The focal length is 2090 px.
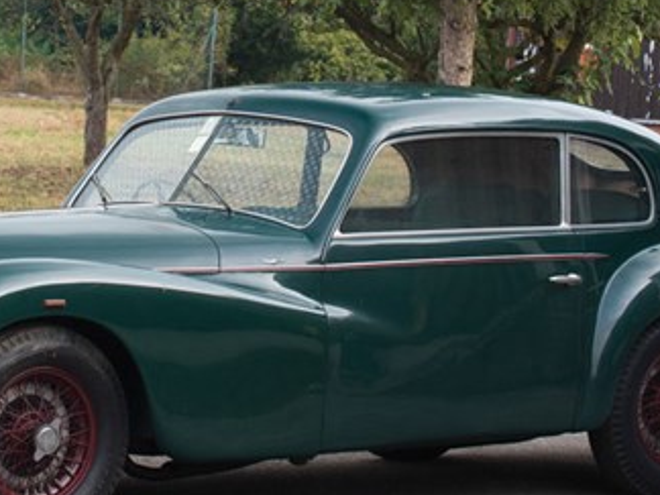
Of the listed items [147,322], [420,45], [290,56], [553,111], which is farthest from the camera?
[290,56]

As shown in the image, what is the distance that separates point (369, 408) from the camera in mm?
7479

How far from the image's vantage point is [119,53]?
83.9 feet

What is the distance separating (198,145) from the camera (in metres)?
7.96

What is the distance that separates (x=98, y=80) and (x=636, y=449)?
58.7ft

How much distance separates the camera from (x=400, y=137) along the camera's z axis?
7776 mm

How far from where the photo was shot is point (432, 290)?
25.1 ft

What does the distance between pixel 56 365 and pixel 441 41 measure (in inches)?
372

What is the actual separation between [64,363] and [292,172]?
1373 millimetres

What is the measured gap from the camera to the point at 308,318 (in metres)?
7.30

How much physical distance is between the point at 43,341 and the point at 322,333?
111 cm

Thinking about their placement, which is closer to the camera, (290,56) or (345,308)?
(345,308)

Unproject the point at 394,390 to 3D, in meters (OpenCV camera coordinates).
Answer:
(0.23, 0.51, 7.54)

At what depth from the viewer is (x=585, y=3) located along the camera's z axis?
52.7 feet

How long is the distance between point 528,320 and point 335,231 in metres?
0.88

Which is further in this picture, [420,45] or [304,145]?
[420,45]

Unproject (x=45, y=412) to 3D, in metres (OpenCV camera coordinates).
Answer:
(-0.92, 0.53, 6.76)

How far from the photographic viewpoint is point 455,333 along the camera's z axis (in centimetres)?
769

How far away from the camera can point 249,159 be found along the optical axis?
7808 mm

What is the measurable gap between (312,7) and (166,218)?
13371 mm

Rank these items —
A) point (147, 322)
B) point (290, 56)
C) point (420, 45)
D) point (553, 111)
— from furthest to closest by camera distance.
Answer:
1. point (290, 56)
2. point (420, 45)
3. point (553, 111)
4. point (147, 322)

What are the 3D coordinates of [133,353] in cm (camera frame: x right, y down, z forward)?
(-64, 35, 685)

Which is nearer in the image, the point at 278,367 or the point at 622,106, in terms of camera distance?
the point at 278,367
